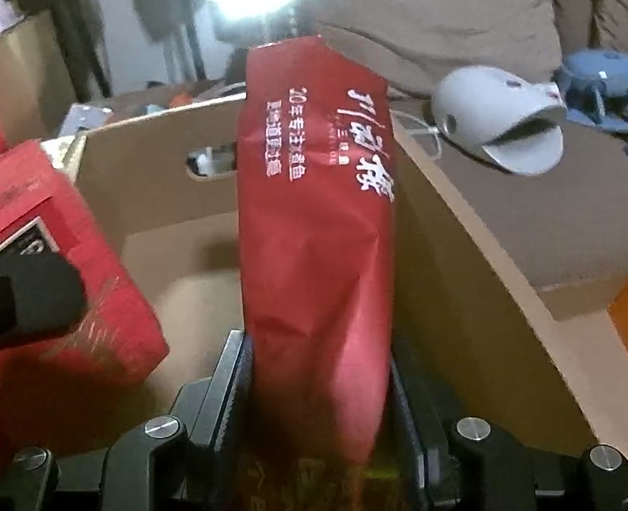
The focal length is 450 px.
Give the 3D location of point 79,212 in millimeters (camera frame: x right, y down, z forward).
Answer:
(-61, -11, 106)

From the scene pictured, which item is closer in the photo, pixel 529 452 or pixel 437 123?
pixel 529 452

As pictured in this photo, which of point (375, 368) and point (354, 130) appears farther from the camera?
point (354, 130)

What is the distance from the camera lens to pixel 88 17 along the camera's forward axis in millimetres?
843

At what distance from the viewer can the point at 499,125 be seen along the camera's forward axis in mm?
547

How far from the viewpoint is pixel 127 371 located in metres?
0.114

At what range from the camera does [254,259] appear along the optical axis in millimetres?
127

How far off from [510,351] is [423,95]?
673 millimetres

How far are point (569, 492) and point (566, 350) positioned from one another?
94 mm

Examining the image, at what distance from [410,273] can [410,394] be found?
0.196 m

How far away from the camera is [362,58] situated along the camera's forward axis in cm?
72.9

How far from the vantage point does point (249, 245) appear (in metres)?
0.130

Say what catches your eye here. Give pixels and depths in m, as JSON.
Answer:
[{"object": "red pouch", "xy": [318, 209], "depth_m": 0.125}]

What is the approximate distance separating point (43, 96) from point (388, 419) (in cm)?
95.6

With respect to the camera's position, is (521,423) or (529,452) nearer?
(529,452)

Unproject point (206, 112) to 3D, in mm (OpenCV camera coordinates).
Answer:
(-85, -111, 333)

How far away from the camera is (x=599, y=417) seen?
0.122 meters

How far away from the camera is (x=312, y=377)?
10.5 cm
